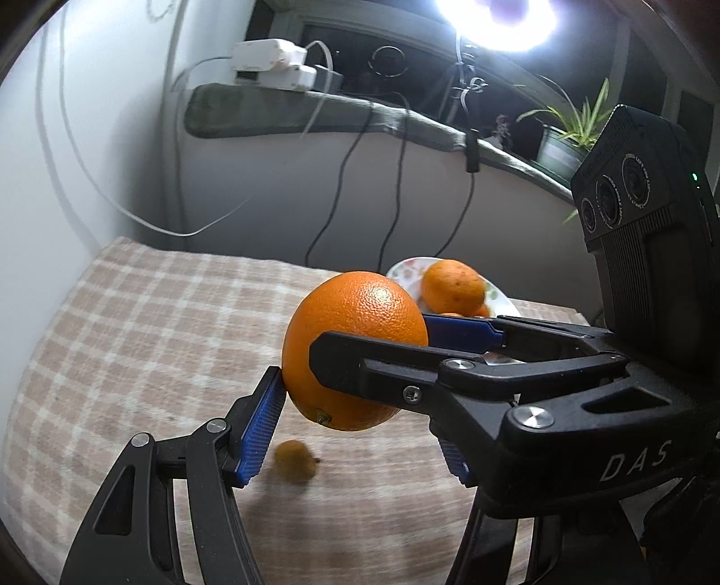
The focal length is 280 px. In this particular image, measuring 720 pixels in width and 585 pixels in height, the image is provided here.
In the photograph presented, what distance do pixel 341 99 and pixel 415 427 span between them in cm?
40.1

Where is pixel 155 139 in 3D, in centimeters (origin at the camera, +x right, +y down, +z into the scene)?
(-31.1, -24.8, 29.2)

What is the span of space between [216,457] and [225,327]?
187 millimetres

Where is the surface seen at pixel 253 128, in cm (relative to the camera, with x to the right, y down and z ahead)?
(-14.4, -24.3, 32.1)

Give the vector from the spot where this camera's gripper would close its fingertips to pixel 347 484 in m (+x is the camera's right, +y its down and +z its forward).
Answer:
(-0.005, 0.091, 0.027)

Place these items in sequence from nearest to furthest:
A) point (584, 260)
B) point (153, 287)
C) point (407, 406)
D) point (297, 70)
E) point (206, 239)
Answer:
point (407, 406) → point (153, 287) → point (297, 70) → point (206, 239) → point (584, 260)

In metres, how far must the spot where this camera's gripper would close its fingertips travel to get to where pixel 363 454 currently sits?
0.091

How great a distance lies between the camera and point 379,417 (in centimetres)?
9.9

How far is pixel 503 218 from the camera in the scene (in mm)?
434

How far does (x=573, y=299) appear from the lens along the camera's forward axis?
0.584 m

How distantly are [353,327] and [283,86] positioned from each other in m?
0.366

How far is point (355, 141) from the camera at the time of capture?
0.342m

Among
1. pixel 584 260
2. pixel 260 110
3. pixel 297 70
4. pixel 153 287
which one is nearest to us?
pixel 153 287

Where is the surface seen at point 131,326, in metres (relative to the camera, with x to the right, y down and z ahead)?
(-0.208, 0.025, 0.195)

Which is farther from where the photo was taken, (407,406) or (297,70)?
(297,70)

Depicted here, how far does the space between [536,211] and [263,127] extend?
0.488m

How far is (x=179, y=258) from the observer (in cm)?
27.4

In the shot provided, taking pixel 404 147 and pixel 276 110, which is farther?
pixel 404 147

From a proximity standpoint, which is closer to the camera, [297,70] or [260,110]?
[297,70]

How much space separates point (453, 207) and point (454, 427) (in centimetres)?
43.8

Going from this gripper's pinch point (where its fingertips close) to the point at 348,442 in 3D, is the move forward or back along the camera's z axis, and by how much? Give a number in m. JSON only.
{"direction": "forward", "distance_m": 0.052}

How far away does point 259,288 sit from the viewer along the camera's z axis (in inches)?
10.72

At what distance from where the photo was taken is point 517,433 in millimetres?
33

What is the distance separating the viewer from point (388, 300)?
0.106 m

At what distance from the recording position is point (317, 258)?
47.8cm

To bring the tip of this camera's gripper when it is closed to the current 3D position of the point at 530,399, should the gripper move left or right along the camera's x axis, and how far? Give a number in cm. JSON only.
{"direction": "right", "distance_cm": 3.8}

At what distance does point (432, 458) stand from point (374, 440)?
0.050m
